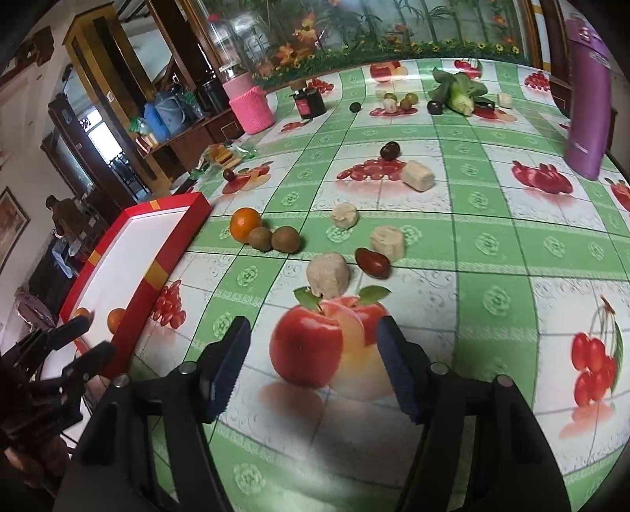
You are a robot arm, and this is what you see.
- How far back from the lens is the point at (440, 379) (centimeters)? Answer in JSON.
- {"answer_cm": 6.6}
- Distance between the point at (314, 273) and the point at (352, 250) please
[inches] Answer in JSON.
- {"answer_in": 1.8}
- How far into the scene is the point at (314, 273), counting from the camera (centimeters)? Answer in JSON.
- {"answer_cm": 15.6}
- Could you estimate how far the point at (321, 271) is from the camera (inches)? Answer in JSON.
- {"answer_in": 6.0}
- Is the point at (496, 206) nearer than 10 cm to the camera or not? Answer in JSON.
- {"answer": false}
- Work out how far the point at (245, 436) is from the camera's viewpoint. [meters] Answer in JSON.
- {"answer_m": 0.119}
